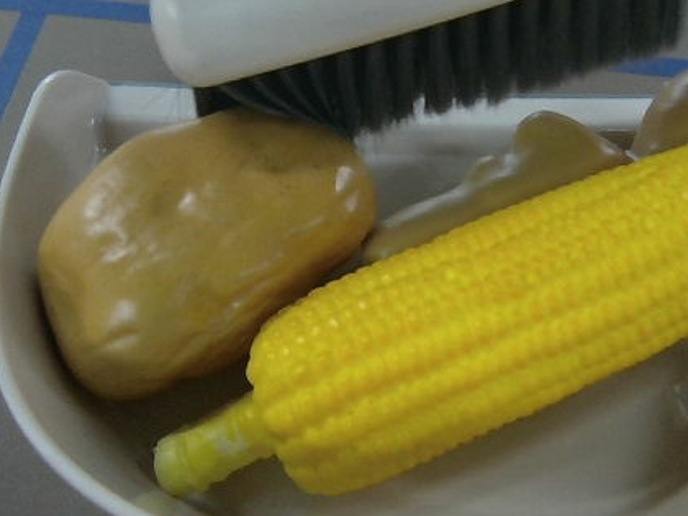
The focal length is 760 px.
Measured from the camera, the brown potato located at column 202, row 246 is 18.6 centimeters away.
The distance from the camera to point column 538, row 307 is 16.8 centimeters.
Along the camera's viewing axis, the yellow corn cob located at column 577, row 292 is 16.8 centimeters out.
